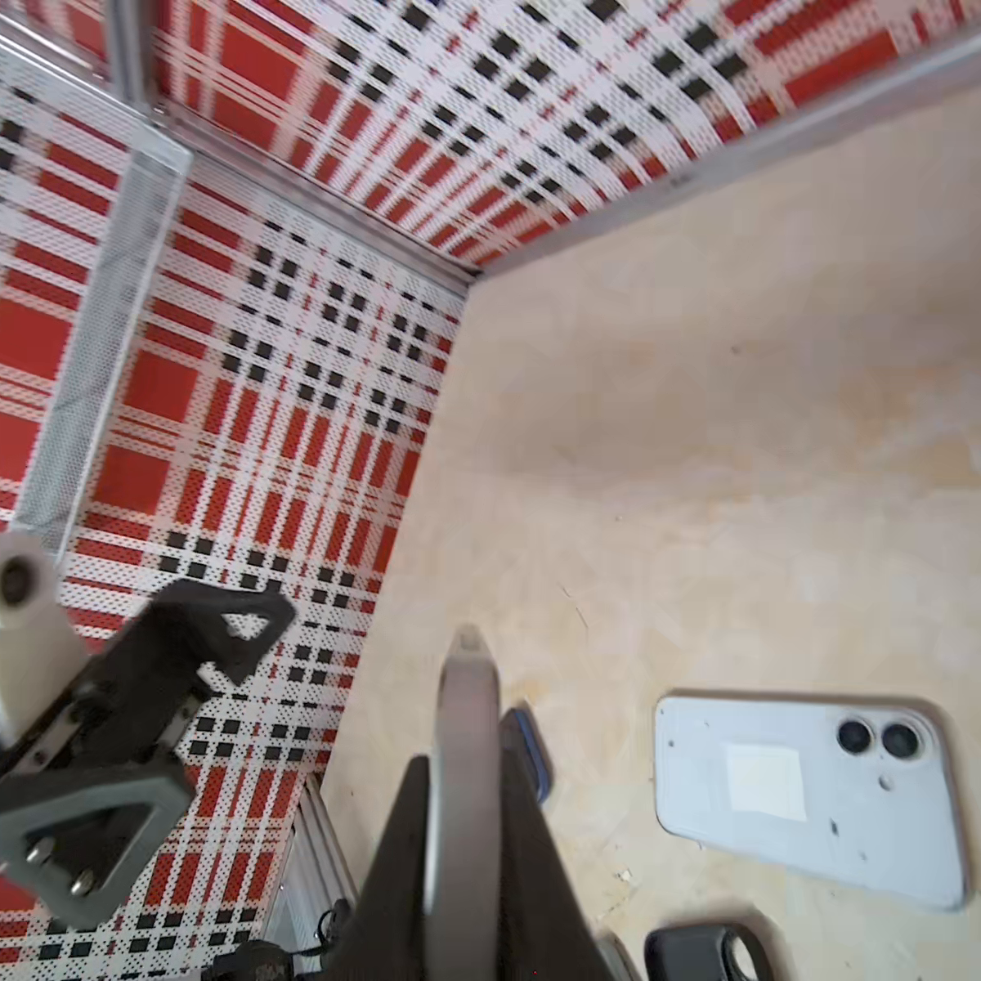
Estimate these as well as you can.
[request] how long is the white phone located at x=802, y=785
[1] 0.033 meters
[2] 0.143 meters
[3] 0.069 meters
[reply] [2]
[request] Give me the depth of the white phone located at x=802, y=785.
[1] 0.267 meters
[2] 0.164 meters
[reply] [1]
